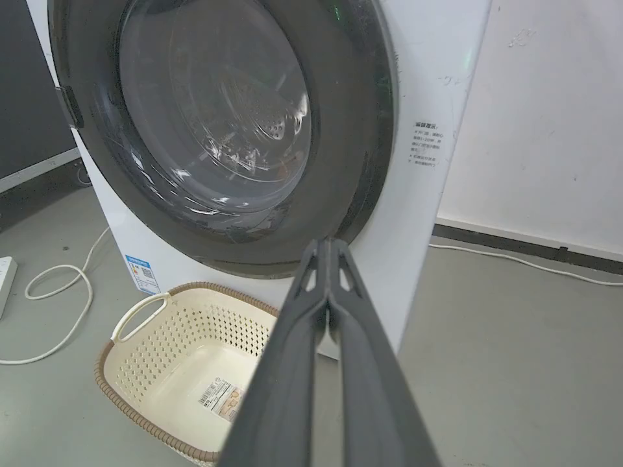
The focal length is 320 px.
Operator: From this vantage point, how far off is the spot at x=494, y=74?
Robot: 71.4 centimetres.
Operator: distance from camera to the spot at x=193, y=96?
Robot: 46.5 centimetres.
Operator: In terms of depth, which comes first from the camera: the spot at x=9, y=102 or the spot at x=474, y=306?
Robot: The spot at x=474, y=306.
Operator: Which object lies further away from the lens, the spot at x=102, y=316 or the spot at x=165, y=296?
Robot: The spot at x=102, y=316.
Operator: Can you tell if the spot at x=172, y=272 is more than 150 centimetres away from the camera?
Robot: No.
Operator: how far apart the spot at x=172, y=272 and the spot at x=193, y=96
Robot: 36.5 centimetres.
